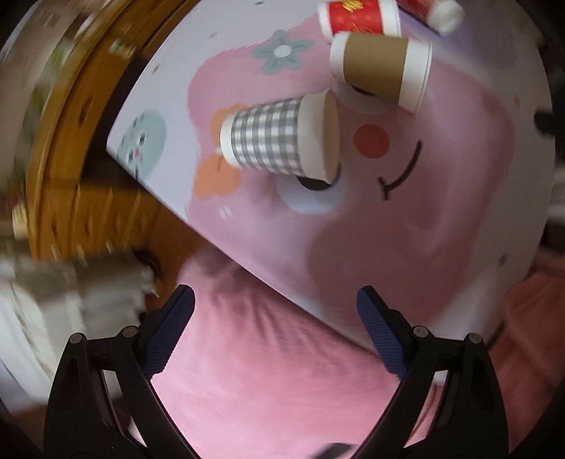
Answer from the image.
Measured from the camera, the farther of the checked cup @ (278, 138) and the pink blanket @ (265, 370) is the pink blanket.
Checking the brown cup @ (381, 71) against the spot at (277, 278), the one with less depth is the brown cup @ (381, 71).
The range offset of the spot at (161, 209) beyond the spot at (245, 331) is 0.651 metres.
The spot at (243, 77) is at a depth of 0.219 metres.
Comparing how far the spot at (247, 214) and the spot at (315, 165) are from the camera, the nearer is the spot at (315, 165).
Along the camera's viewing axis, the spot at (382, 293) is 0.191 metres out.
